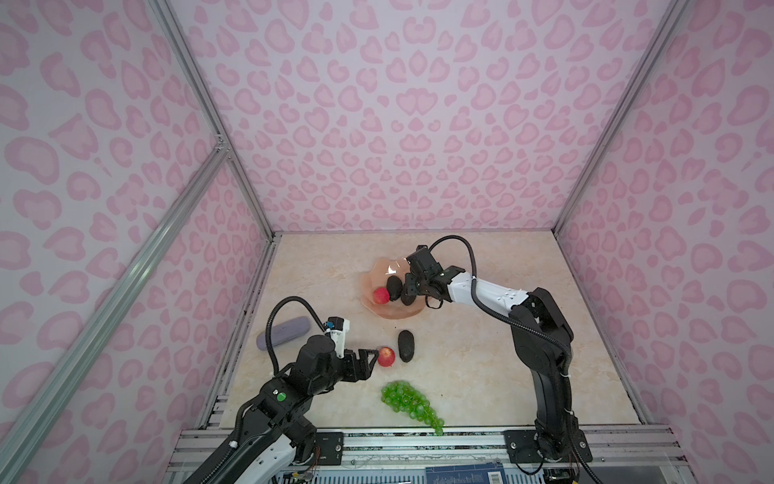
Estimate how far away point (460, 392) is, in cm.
83.8
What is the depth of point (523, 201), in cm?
116.3
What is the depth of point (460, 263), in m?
1.135
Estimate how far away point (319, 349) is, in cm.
58.6
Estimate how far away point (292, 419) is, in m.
0.539
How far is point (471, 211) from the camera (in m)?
1.206
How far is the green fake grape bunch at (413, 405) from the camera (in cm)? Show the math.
Physical span ~ 18.0 cm
Endpoints: (383, 385), (443, 425)
Apparent span = sqrt((443 - 383)**2 + (425 - 385)**2) = 72 px
Focal length ~ 300 px
Depth = focal length * physical span / apparent span = 300 * 18.0 / 72 = 75.0 cm
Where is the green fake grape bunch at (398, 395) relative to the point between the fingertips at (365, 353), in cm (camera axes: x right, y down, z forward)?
8.8, 11.5, 1.2
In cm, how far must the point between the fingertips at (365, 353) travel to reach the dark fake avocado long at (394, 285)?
29.7
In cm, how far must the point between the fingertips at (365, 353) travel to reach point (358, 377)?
10.7
